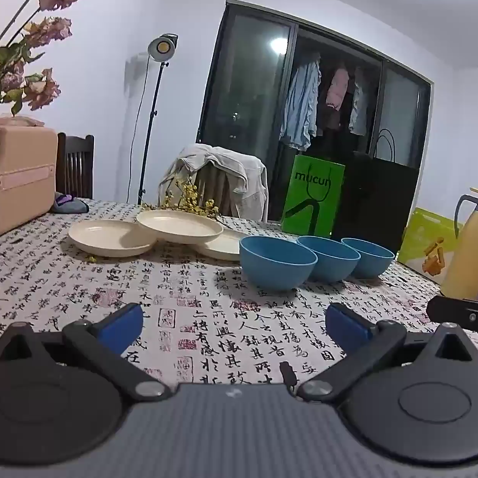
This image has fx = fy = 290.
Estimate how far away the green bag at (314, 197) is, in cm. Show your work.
Physical size ≈ 18.9 cm
Edge pixels: (287, 192), (339, 203)
Apparent size = √((339 - 287)² + (203 - 192)²) = 53 px
Depth = focal length · physical size / apparent size = 290 · 18.9 / 53 = 103.4 cm
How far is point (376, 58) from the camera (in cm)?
235.5
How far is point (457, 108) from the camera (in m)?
2.488
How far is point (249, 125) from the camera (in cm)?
241.1
